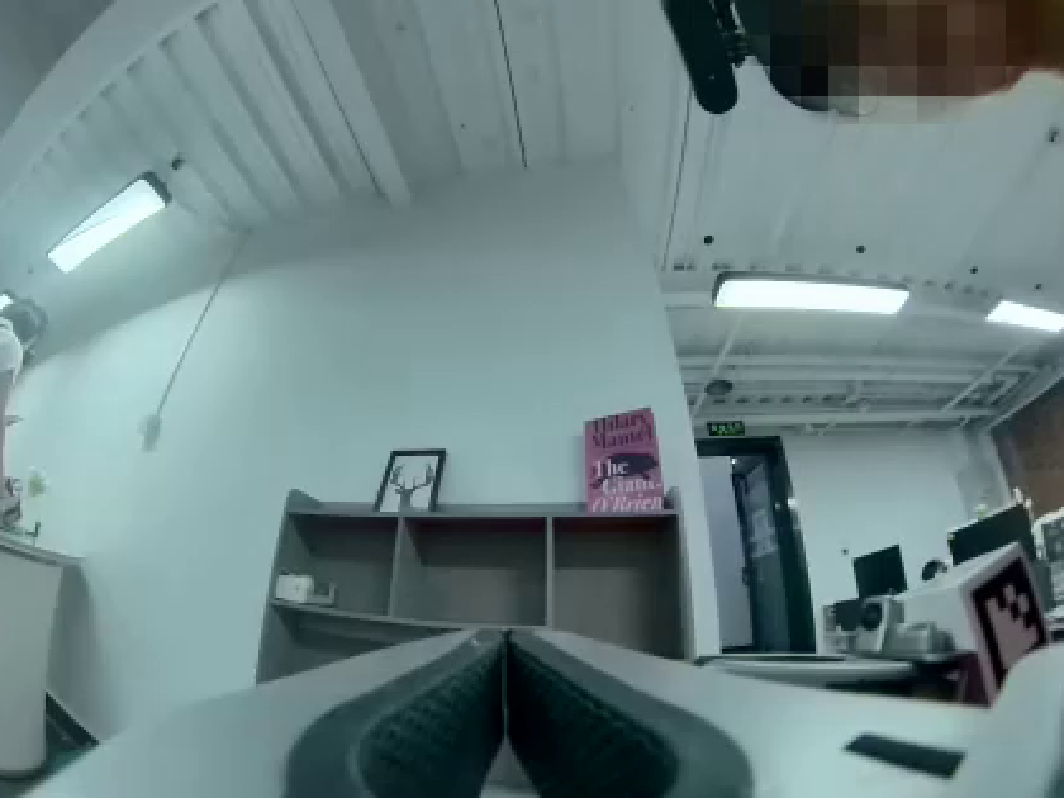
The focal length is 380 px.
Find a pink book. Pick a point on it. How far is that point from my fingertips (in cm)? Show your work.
Where the fingertips would meet: pixel (521, 612), depth ≈ 11.0 cm
Pink book: pixel (619, 462), depth ≈ 79.5 cm
Forward = object depth − fingertip depth = 79.5 − 11.0 = 68.5 cm
Right of the fingertips ≈ 25.8 cm
Down from the fingertips ≈ 0.0 cm
Total distance = √(forward² + right² + down²) = √(68.5² + 25.8² + 0.0²) = 73.2 cm
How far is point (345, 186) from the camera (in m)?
1.668
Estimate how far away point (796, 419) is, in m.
2.871
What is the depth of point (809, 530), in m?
2.676
